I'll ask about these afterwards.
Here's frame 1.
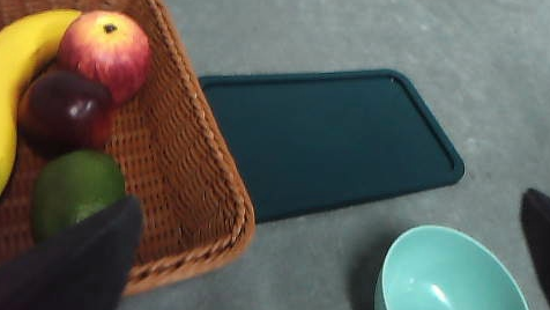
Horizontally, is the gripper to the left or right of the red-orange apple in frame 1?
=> Right.
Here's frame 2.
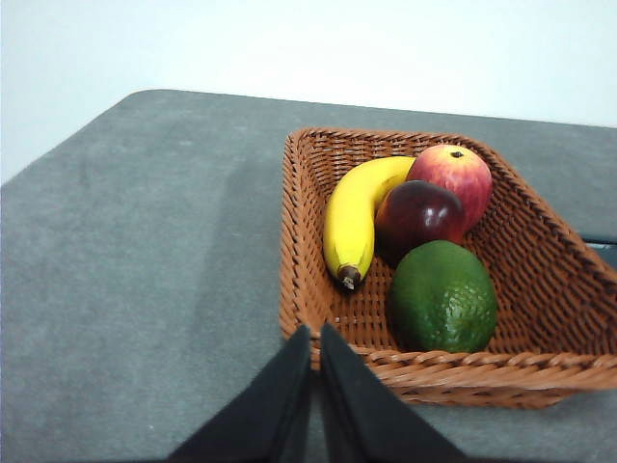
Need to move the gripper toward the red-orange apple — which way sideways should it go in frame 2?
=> Right.
